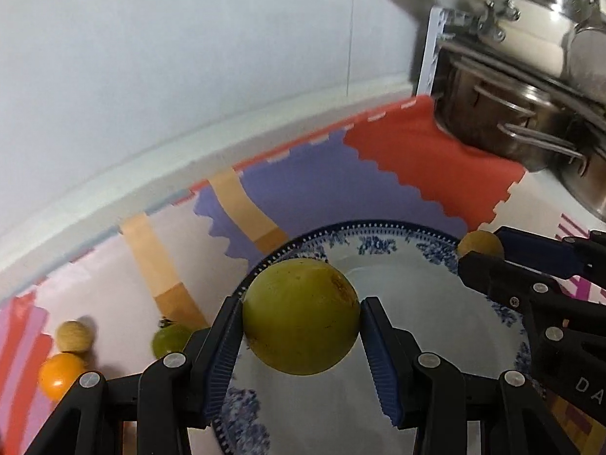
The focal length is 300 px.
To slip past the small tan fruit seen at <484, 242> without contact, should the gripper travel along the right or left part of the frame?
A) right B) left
B) left
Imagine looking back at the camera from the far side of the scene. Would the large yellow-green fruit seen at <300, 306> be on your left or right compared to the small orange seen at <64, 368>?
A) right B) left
B) left
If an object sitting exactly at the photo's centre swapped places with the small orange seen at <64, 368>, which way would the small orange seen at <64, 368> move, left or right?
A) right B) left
A) right
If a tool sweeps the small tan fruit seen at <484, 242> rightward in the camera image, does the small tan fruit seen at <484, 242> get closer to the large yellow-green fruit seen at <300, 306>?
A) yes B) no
B) no
